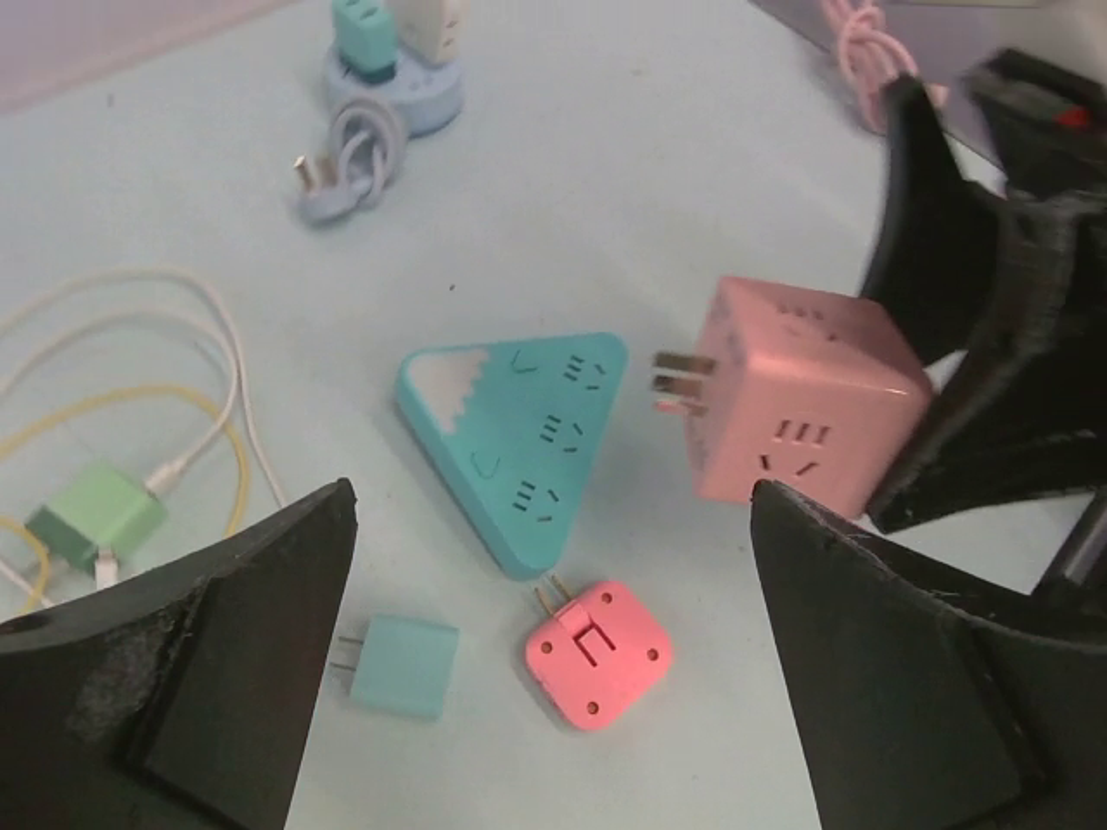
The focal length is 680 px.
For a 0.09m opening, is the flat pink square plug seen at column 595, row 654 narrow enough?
yes

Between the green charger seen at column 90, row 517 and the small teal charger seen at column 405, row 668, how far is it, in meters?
Roughly 0.173m in a straight line.

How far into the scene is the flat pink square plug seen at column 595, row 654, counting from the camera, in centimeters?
Approximately 33.5cm.

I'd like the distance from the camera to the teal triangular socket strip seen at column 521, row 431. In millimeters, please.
Roughly 363mm.

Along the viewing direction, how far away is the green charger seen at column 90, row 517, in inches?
Estimated at 12.9in.

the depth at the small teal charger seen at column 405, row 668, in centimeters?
31.3cm, roughly.

